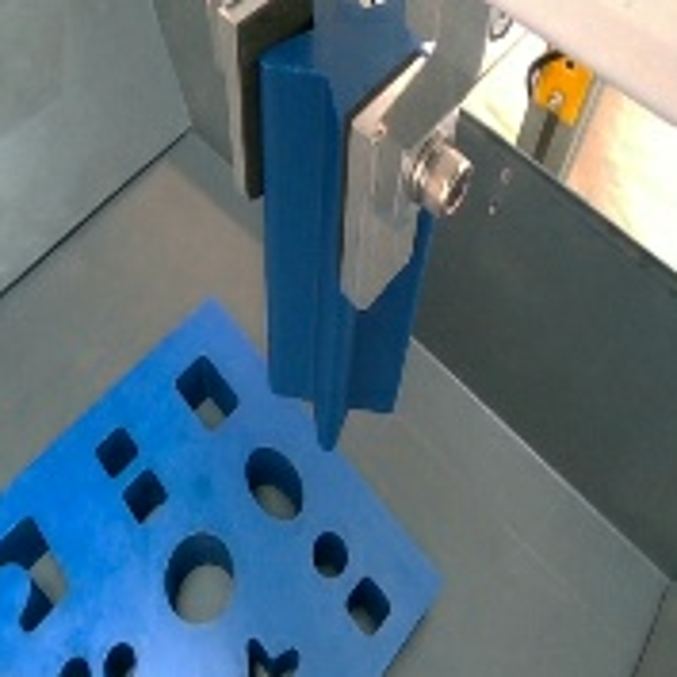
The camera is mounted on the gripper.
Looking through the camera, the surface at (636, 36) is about 6cm away.
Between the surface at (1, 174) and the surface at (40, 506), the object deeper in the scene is the surface at (1, 174).
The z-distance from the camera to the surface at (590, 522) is 46cm.
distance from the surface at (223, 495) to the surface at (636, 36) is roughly 36cm
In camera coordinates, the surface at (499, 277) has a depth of 44cm.
